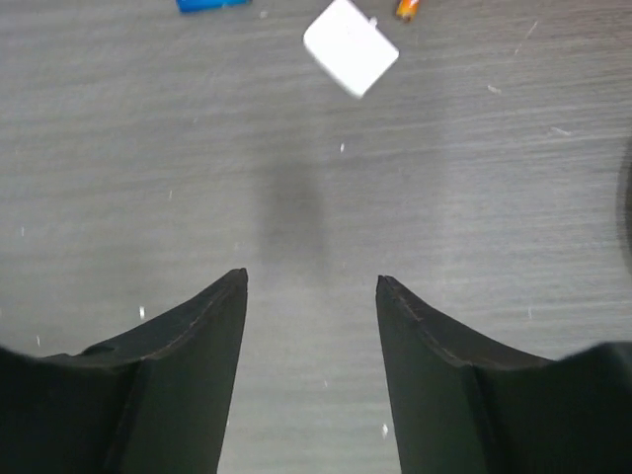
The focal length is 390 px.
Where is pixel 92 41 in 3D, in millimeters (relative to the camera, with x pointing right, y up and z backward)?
(-138, 120, -235)

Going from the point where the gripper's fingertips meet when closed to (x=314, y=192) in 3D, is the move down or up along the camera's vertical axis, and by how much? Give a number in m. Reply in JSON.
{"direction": "up", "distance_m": 0.046}

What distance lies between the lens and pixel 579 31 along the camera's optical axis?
219 millimetres

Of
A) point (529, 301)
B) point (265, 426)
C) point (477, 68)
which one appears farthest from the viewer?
point (265, 426)

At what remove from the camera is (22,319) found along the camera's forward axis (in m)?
0.267

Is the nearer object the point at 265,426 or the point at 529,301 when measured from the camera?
the point at 529,301

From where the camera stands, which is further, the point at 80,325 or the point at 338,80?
the point at 80,325

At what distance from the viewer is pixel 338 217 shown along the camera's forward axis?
244 millimetres

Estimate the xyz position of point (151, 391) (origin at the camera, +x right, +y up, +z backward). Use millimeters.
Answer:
(-29, -27, -67)

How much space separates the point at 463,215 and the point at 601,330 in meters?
0.118

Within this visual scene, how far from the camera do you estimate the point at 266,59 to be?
0.231m

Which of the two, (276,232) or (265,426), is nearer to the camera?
(276,232)

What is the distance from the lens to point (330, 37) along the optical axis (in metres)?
0.223

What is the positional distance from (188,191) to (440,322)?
0.637 ft

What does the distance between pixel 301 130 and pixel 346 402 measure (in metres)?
0.182

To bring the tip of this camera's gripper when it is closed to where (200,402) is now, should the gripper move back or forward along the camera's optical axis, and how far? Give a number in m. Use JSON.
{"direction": "back", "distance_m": 0.054}

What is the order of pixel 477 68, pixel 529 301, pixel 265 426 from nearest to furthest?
pixel 477 68, pixel 529 301, pixel 265 426

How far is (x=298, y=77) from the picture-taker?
23.2 centimetres

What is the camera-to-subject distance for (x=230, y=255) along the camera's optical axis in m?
0.251

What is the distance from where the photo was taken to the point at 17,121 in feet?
0.804

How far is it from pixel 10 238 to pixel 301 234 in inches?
7.76

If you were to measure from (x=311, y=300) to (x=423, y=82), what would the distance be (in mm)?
151

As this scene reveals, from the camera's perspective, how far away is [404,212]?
241 millimetres

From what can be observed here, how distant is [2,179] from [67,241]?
0.189 ft

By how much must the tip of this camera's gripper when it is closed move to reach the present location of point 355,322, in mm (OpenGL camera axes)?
(27, -38, -105)

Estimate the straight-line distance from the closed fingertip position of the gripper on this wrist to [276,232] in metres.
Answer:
0.103

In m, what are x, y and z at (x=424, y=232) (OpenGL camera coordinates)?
(0.067, 0.003, -0.242)
